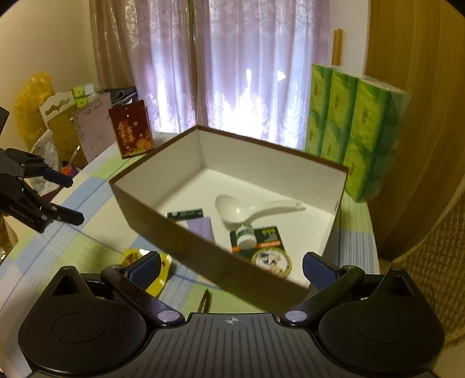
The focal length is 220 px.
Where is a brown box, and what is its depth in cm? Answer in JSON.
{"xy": [204, 163], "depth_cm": 54.7}
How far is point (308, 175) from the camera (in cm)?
39.8
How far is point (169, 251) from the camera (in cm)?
34.2
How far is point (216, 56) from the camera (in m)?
1.199
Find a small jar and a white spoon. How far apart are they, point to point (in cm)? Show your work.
Small jar: pixel (244, 234), depth ≈ 35.9 cm
White spoon: pixel (231, 210), depth ≈ 41.7 cm
Offset across the image ≈ 4.3 cm
Depth offset = 41.7 − 35.9 = 5.8 cm
Total distance = √(offset across the image² + depth offset²) = √(4.3² + 5.8²) = 7.2 cm
